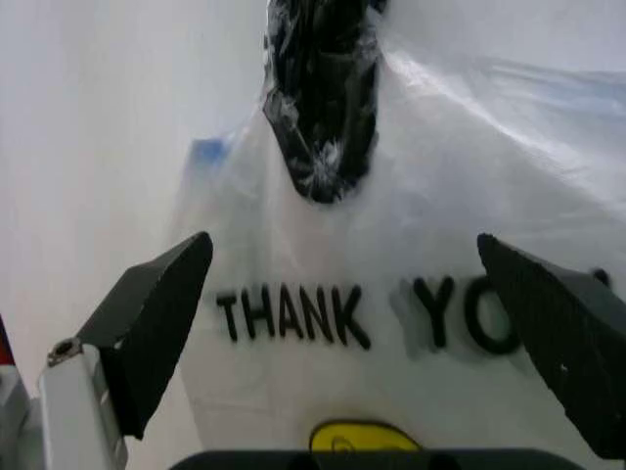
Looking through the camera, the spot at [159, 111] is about 29.5cm away.
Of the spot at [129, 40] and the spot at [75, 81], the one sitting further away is the spot at [75, 81].
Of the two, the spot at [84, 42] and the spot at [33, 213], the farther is the spot at [33, 213].
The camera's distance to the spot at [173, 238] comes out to 31.9cm.
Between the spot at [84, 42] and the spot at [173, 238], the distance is 18.5cm.
